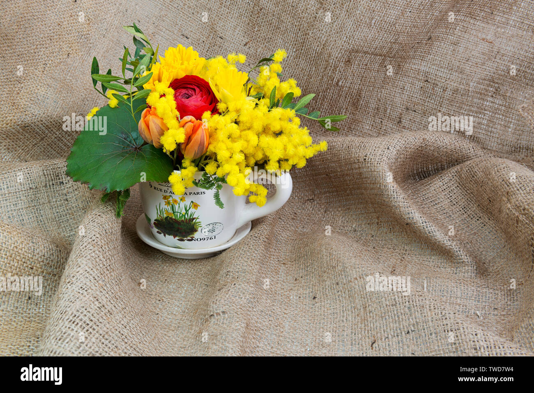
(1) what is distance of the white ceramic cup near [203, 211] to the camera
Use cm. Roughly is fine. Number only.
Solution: 81
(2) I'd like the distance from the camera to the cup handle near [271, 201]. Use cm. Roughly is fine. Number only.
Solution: 85
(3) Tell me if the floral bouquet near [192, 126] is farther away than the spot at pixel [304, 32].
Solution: Nope
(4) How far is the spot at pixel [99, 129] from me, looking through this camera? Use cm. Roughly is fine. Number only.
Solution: 79
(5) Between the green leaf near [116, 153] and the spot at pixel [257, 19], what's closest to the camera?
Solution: green leaf near [116, 153]
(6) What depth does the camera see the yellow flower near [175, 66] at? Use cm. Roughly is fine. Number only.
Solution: 80
